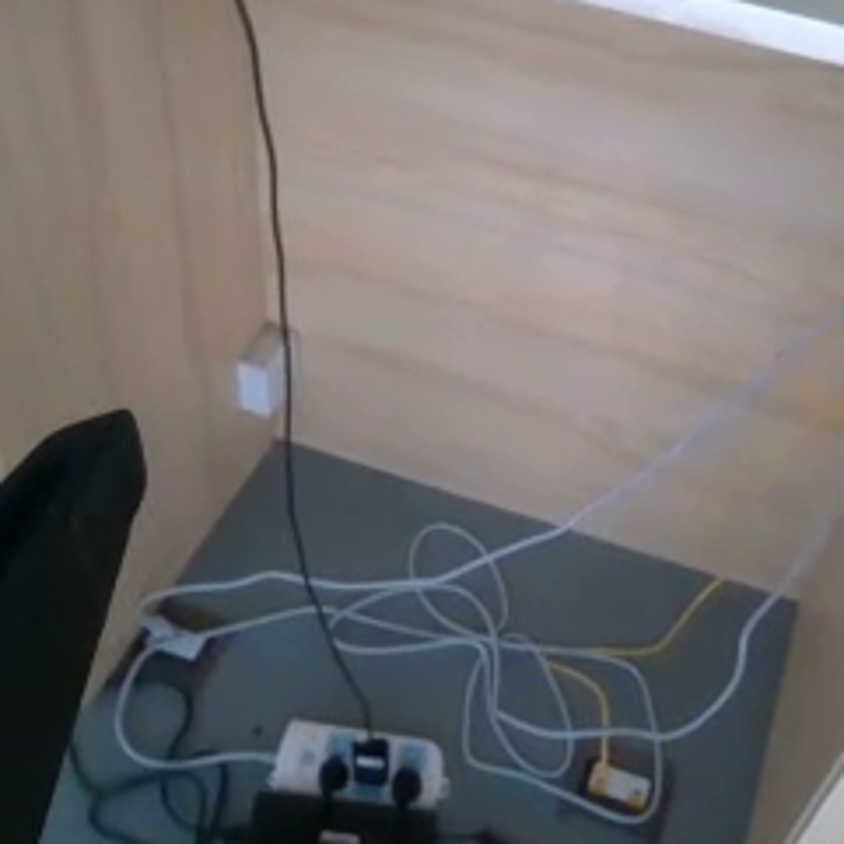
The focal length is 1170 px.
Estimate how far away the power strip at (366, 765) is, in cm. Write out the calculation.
True size ≈ 18.1 cm
Endpoints: (278, 753), (445, 777)
Size in pixels = √((445 - 278)² + (777 - 753)²) = 169 px
Depth = focal length · true size / size in pixels = 1170 · 18.1 / 169 = 125.3 cm
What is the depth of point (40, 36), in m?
0.865
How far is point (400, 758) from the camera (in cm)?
126.8
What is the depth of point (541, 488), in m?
1.469
